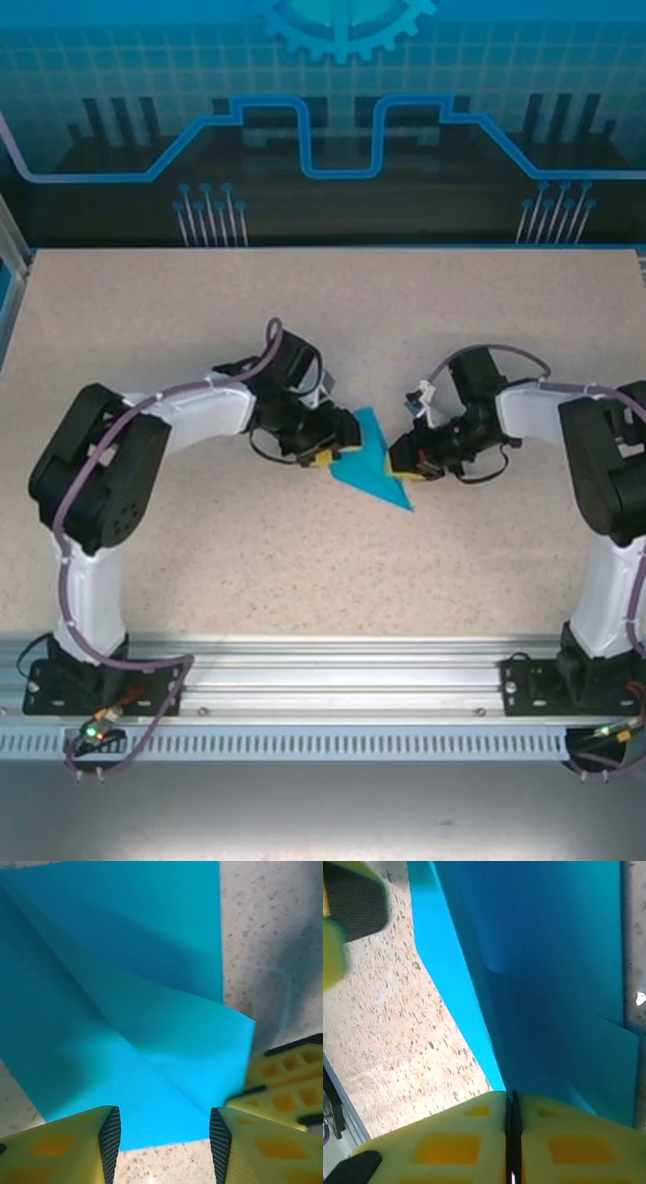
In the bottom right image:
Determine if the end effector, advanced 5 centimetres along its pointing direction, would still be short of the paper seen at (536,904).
No.

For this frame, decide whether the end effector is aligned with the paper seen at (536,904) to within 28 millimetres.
No.

